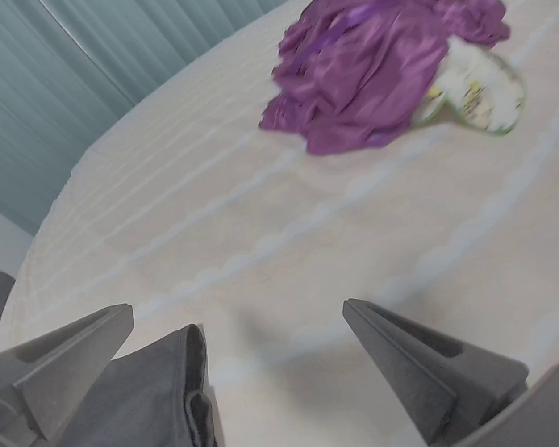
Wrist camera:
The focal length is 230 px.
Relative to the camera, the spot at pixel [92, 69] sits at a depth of 88 cm.
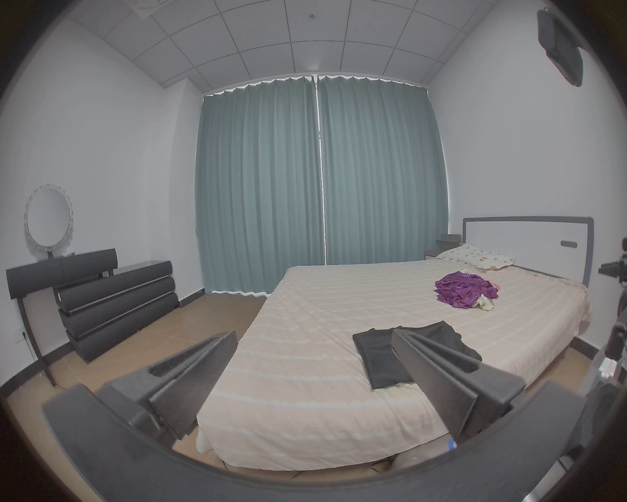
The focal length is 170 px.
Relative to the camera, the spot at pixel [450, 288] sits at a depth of 68 cm.
